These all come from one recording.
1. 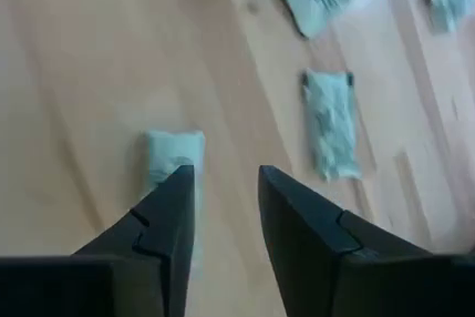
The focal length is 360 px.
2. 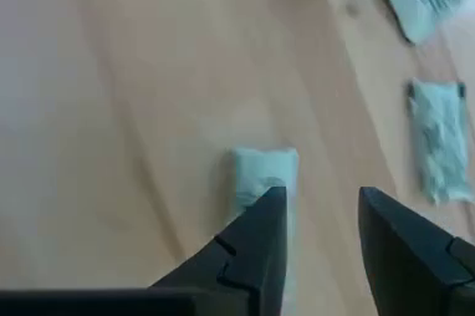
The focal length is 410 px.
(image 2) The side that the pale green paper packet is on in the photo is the right.
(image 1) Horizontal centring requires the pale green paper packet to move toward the left.
